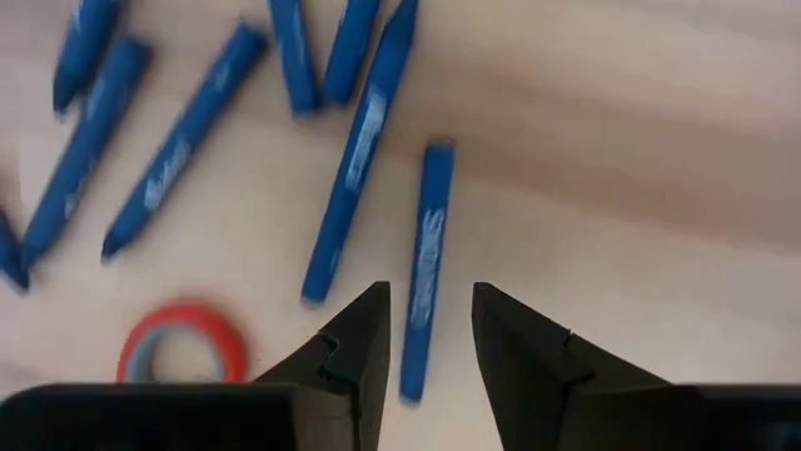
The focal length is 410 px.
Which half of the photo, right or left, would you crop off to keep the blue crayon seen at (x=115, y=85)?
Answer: right
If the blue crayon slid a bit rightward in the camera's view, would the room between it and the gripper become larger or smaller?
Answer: smaller
